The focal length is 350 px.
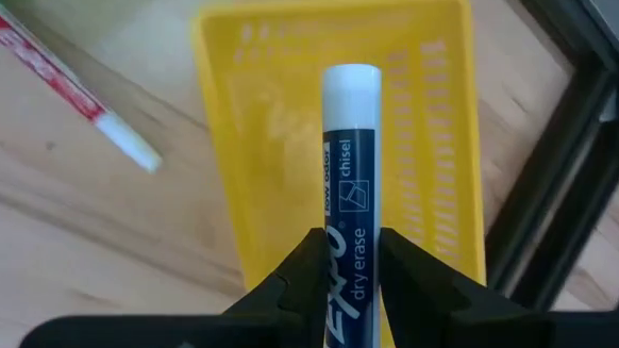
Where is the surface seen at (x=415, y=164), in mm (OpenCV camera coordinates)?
(58, -5, 188)

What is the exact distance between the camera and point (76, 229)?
15.8 cm

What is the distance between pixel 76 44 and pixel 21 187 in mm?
65

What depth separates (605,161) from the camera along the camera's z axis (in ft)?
0.827

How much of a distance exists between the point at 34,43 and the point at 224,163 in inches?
3.66

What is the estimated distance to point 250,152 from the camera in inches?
6.95

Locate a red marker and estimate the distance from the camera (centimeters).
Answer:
(64, 88), 14.2 centimeters

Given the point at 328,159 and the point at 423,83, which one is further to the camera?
the point at 423,83

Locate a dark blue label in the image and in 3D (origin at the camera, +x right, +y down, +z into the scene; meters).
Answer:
(352, 147), at (0.012, -0.007, 0.096)

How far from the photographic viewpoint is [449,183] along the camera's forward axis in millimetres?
172

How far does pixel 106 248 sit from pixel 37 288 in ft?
0.107

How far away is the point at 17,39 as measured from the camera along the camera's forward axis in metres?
0.135

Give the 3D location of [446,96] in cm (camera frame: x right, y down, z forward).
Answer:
(6.4, -3.6, 16.0)

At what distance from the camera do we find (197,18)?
0.354 feet

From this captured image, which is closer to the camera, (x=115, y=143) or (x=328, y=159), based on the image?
(x=328, y=159)

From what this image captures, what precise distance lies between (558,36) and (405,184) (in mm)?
158

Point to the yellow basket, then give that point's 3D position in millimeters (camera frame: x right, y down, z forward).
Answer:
(296, 114), at (-7, -31, 182)

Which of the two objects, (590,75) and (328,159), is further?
(590,75)

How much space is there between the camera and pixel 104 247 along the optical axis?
16.3cm

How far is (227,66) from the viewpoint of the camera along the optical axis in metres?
0.156
